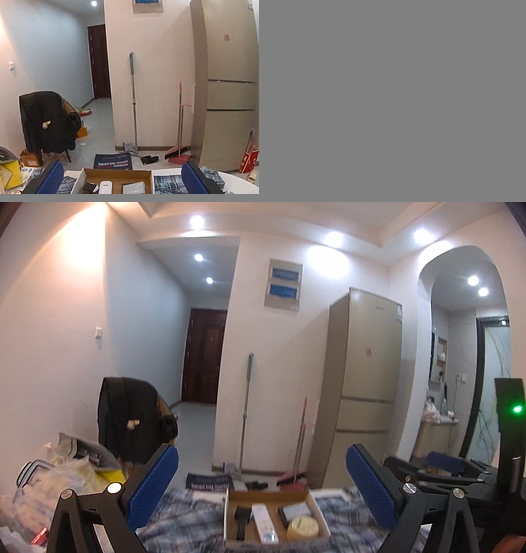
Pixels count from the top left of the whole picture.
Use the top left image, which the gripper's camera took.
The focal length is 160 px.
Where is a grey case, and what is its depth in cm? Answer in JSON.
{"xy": [133, 189], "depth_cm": 43.5}
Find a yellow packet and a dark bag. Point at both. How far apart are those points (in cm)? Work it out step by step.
Yellow packet: at (11, 174), depth ≈ 50.1 cm
Dark bag: at (113, 162), depth ≈ 179.6 cm
Gap in the image plane ≈ 45.9 cm
Depth gap = 179.6 - 50.1 = 129.5 cm
Total distance = √(gap in the image plane² + depth gap²) = √(45.9² + 129.5²) = 137.4 cm
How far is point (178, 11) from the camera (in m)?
1.34
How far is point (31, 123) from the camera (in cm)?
143.9
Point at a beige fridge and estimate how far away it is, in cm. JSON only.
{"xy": [225, 73], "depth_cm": 105.0}
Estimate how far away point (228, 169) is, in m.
1.35
